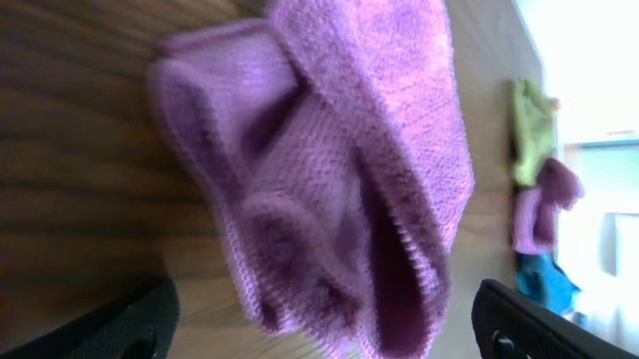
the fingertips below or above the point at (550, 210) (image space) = below
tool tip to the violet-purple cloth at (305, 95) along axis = 2 cm
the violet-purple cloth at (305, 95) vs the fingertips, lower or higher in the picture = higher
